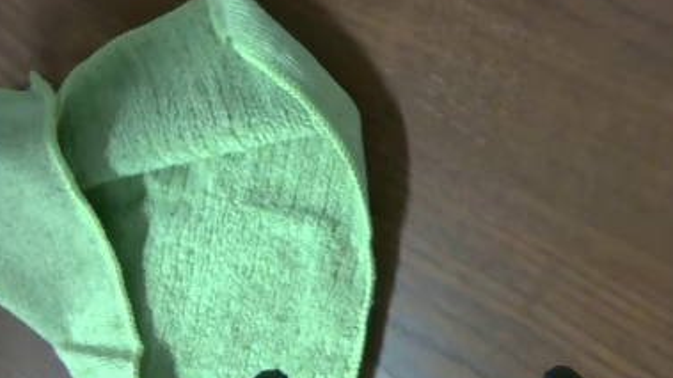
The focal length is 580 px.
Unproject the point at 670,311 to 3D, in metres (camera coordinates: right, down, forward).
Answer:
(0.127, 0.047, 0.204)

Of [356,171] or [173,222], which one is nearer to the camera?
[356,171]

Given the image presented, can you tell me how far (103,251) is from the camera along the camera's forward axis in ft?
0.912

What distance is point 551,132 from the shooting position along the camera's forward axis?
0.225 m

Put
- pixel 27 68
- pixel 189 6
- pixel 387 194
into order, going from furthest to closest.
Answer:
1. pixel 27 68
2. pixel 189 6
3. pixel 387 194

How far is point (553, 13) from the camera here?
0.228 meters

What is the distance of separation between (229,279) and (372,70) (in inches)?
4.55

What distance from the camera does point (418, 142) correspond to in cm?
24.6

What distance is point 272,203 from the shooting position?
26.6 cm

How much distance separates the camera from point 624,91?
0.216 m

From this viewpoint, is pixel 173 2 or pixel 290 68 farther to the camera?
pixel 173 2

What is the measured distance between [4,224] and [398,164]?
0.606ft

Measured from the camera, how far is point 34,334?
1.038 feet

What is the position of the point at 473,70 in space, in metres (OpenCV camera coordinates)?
(0.058, -0.050, 0.239)

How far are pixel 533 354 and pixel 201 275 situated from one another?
6.06 inches

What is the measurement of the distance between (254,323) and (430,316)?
0.082 metres

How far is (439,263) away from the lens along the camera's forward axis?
0.239m

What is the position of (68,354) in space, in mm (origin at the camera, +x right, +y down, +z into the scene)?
(-128, 80, 294)

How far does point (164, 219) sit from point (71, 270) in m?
0.050

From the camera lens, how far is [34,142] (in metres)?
0.267

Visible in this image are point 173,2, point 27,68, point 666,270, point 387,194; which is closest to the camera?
point 666,270

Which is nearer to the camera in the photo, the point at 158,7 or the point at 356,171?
the point at 356,171

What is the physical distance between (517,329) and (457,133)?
8.4 cm
